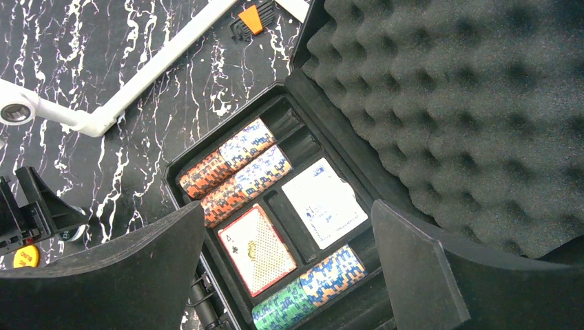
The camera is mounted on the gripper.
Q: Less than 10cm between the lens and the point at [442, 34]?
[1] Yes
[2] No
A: 2
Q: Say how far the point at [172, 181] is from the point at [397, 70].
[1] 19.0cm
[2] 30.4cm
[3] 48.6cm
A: 2
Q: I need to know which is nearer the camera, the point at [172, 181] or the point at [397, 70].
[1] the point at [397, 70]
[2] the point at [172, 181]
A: 1
